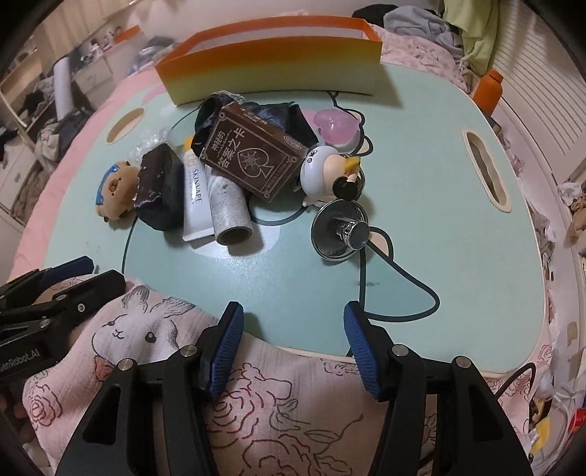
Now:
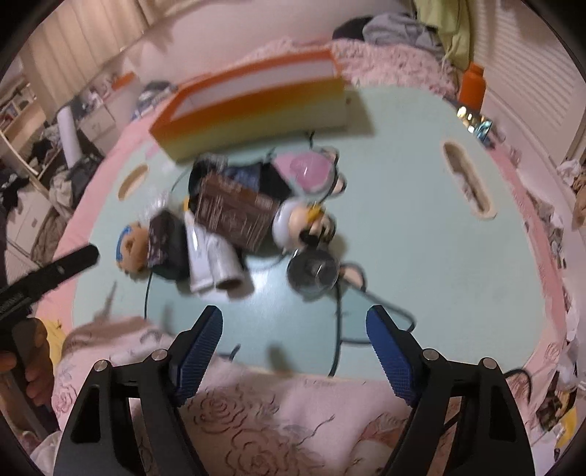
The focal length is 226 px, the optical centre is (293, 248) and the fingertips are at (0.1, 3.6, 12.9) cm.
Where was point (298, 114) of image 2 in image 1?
[329, 70]
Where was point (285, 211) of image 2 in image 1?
[319, 154]
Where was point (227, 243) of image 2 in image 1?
[237, 187]
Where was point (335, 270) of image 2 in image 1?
[367, 230]
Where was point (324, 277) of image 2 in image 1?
[355, 236]
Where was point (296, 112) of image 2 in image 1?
[327, 67]
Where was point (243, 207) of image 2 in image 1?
[267, 144]
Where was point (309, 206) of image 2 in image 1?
[343, 156]
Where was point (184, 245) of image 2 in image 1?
[180, 188]
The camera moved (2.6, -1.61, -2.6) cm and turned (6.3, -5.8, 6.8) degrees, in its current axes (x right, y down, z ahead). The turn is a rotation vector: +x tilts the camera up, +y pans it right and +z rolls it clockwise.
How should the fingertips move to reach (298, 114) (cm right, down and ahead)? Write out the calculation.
Match in image 1: (329, 70)
Lens distortion: large, but it mostly cancels out here
With the camera's turn undone = (329, 70) rotated by (-6.3, 5.8, -6.8) degrees = (330, 101)
Disparity in x = 330 − 298 = 32 px
Pixels from centre = 330 − 293 = 37 px
Depth = (focal length × move right − pixels from centre × move ahead) / disparity = (226 × 2.6 − 37 × (-2.6)) / 32 = (587.6 − (-96.2)) / 32 = 683.8 / 32 = 21.4 cm
Right of the camera ≈ 0.5 cm
Down from the camera ≈ -14.5 cm
From the fingertips = (right, down, depth) − fingertips = (0.5, -14.5, 21.4) − (0.1, 3.6, 12.9) = (0.4, -18.1, 8.5) cm
Would the fingertips close on that exact spot? no
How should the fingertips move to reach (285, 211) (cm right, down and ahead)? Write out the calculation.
Match in image 1: (319, 154)
Lens distortion: small
With the camera's turn undone = (319, 154) rotated by (-6.3, 5.8, -6.8) degrees = (331, 177)
Disparity in x = 331 − 285 = 46 px
Pixels from centre = 331 − 293 = 38 px
Depth = (focal length × move right − pixels from centre × move ahead) / disparity = (226 × 2.6 − 38 × (-2.6)) / 46 = (587.6 − (-98.8)) / 46 = 686.4 / 46 = 14.9 cm
Right of the camera = (x − centre x) × depth / focal length = (285 − 293) × 14.9 / 226 = -0.5 cm
Down from the camera = (y − centre y) × depth / focal length = (211 − 248) × 14.9 / 226 = -2.4 cm
From the fingertips = (right, down, depth) − fingertips = (-0.5, -2.4, 14.9) − (0.1, 3.6, 12.9) = (-0.6, -6.0, 2.0) cm
Would the fingertips close on that exact spot? no
